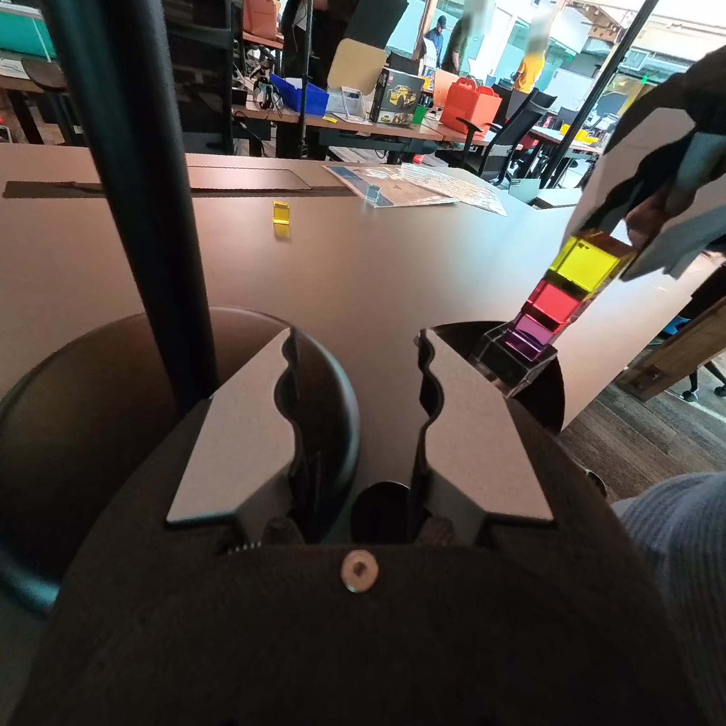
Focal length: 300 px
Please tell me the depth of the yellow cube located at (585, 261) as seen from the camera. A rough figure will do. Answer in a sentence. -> The camera is 151 millimeters from the yellow cube located at (585, 261).
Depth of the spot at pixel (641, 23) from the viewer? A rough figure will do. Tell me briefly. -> Estimated at 1193 millimeters.
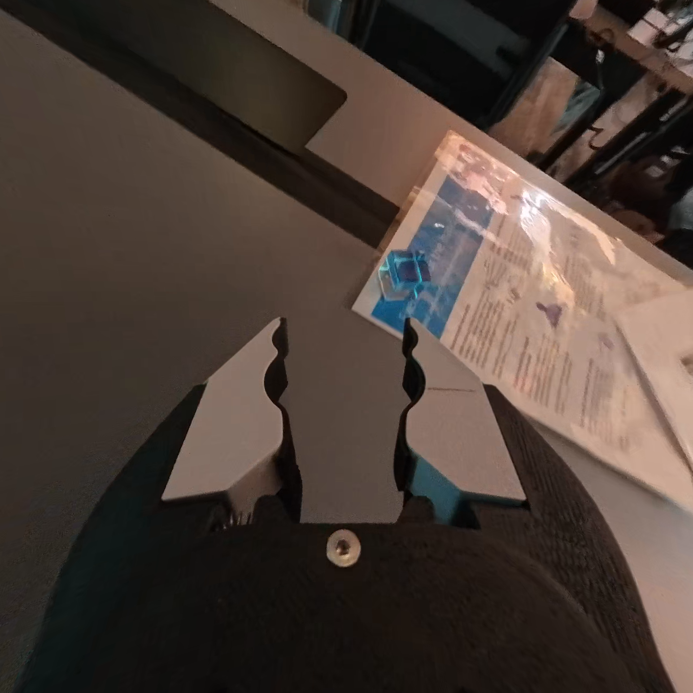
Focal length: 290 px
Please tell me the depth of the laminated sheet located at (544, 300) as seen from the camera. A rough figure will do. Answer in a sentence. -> The camera is 238 millimeters from the laminated sheet located at (544, 300).
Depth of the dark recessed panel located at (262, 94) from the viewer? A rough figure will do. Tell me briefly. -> Estimated at 233 millimeters.
